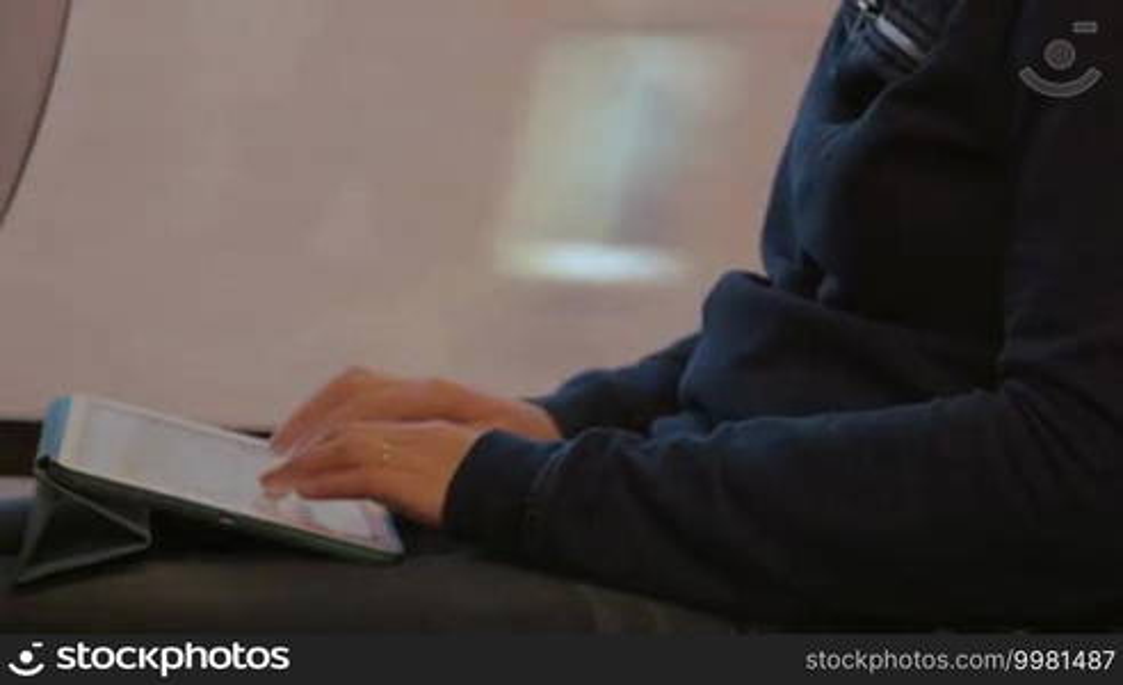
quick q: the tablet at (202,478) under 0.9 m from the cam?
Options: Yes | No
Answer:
No
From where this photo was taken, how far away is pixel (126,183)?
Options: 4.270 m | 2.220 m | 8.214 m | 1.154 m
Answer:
2.220 m
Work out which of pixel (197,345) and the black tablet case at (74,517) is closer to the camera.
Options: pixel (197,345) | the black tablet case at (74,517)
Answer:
the black tablet case at (74,517)
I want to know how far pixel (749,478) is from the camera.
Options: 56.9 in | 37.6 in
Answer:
56.9 in
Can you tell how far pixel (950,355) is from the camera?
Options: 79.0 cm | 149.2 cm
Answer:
149.2 cm
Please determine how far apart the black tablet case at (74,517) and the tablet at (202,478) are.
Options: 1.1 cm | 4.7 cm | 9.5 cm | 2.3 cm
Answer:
9.5 cm
